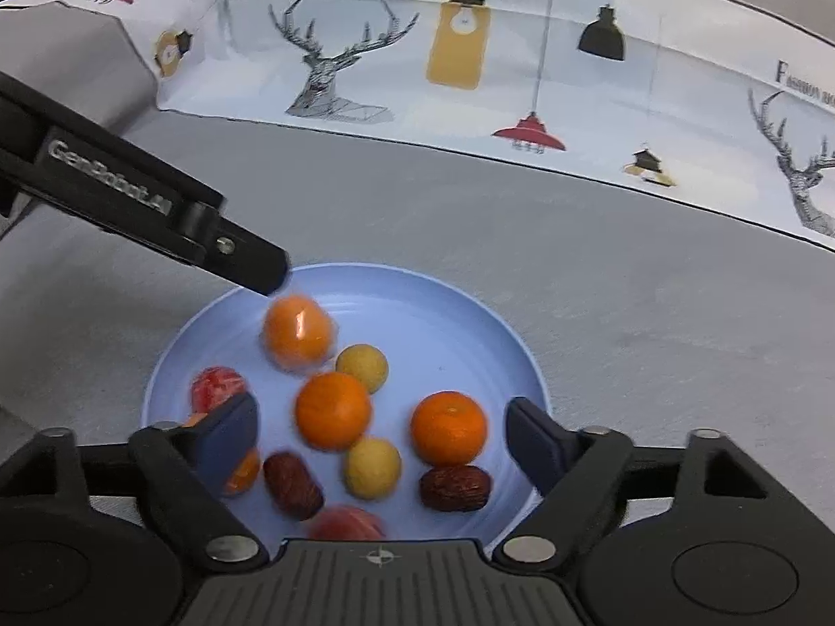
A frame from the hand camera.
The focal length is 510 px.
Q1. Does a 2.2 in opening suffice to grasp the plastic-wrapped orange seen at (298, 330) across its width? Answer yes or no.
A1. Yes.

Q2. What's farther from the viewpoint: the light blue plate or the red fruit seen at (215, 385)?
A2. The light blue plate.

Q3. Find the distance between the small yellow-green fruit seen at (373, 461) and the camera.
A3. ~8.6 in.

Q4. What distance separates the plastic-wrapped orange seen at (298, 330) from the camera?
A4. ~10.5 in.

